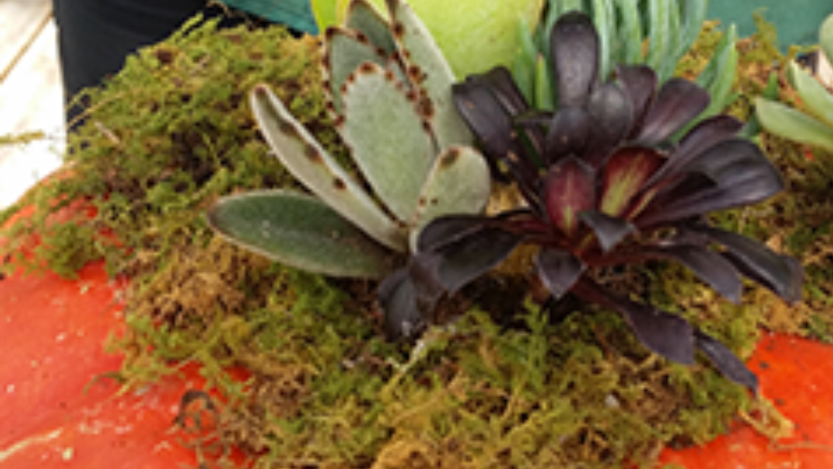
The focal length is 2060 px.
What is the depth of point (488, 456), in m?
0.645
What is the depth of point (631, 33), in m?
0.658
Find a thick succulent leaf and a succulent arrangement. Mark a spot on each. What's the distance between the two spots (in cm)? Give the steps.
Thick succulent leaf: pixel (299, 232), depth ≈ 67.1 cm
Succulent arrangement: pixel (477, 127), depth ≈ 63.0 cm
Difference across the image ≈ 6.8 cm
Depth difference = 67.1 - 63.0 = 4.1 cm
Straight-line distance = √(difference across the image² + depth difference²) = √(6.8² + 4.1²) = 7.9 cm
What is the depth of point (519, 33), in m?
0.665
